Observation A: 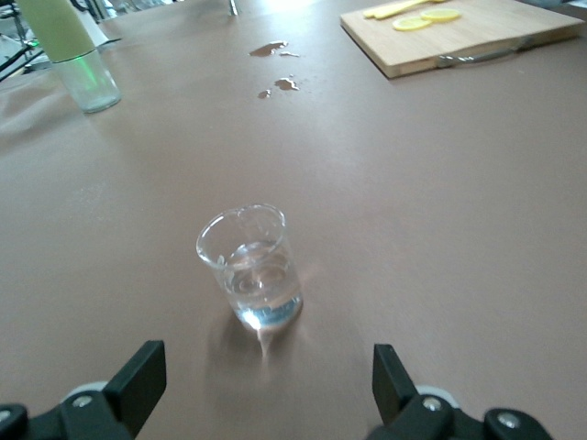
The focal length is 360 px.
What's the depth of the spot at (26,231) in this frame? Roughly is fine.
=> Close to 343 mm.
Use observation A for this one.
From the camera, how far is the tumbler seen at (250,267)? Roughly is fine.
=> 184 mm, roughly.
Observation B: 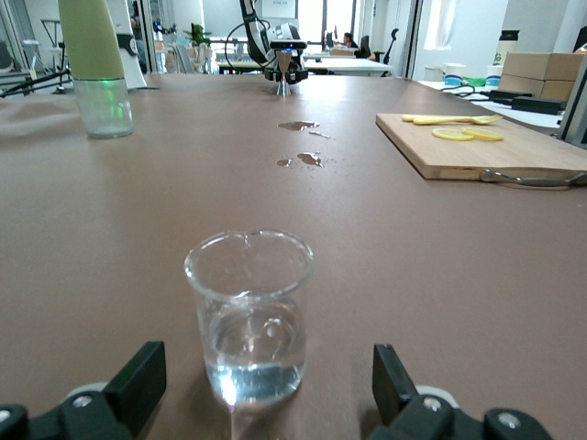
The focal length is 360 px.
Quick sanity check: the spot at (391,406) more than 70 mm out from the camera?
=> Yes
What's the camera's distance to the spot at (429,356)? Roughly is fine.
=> It's about 169 mm away.
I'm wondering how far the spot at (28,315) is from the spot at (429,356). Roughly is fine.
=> 209 mm
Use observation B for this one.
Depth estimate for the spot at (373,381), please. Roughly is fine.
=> 147 mm from the camera.
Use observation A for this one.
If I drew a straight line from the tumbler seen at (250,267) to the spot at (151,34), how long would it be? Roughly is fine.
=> approx 1095 mm
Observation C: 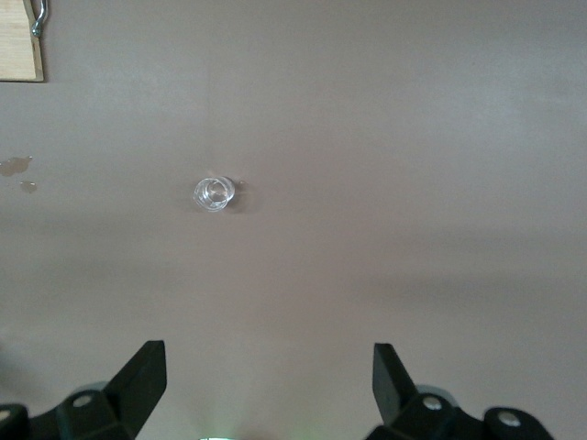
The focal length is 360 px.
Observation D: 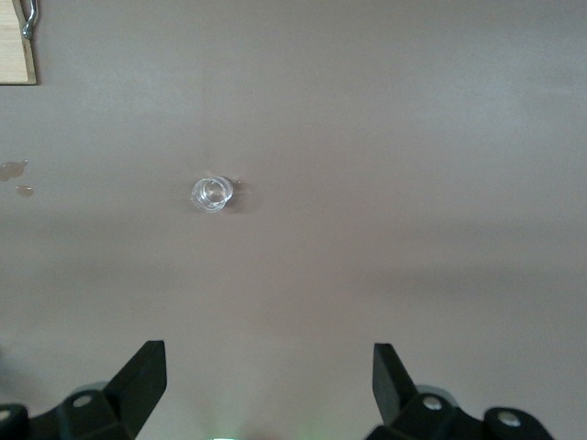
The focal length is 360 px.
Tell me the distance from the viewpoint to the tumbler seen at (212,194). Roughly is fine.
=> Somewhere near 554 mm.
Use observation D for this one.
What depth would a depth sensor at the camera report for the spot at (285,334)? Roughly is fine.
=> Around 606 mm.
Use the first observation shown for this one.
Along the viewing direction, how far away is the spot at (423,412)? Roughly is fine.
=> It's about 101 mm away.
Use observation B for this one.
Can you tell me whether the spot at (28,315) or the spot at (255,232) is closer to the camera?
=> It looks like the spot at (28,315) is nearer.
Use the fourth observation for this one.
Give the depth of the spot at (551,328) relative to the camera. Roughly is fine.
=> 589 mm.
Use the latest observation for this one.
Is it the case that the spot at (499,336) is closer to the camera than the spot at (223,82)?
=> No
